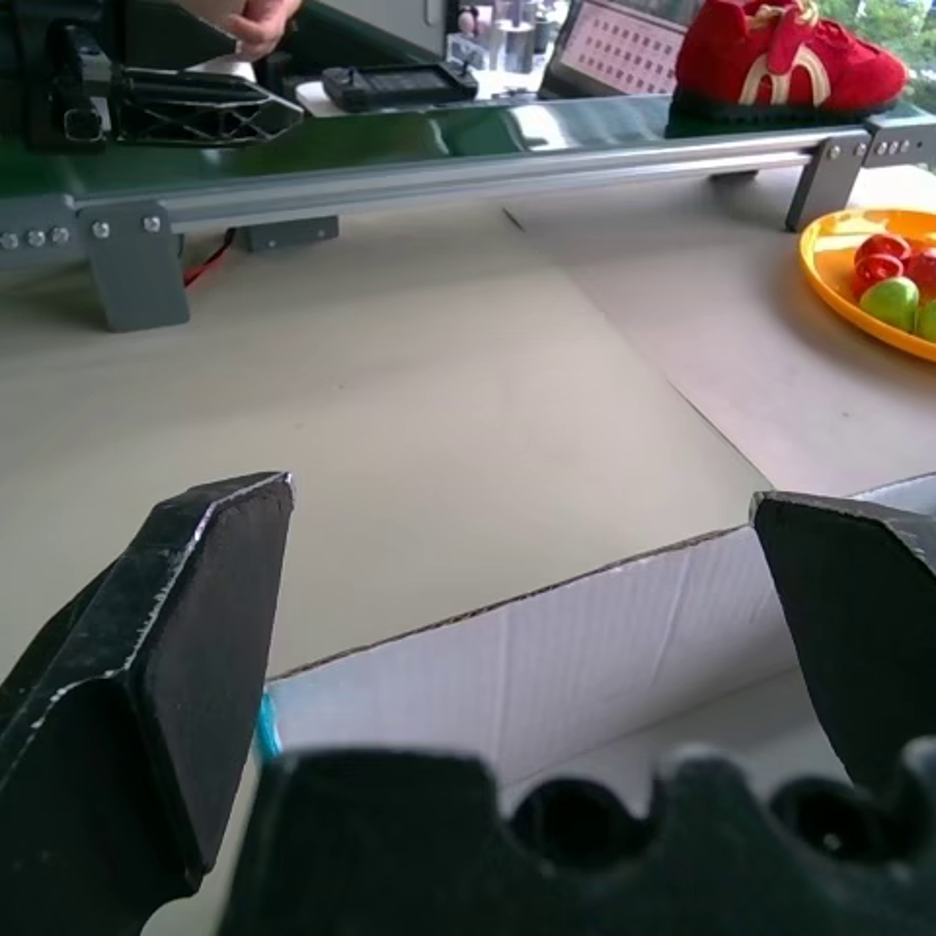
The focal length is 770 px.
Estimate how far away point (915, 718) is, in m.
0.069
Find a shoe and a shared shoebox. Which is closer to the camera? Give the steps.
Shoe: pixel (763, 59), depth ≈ 44.2 cm
Shared shoebox: pixel (642, 658), depth ≈ 19.4 cm
Depths: 19.4 < 44.2
Closer to the camera: shared shoebox
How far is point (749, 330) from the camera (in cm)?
41.7
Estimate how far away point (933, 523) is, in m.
0.074
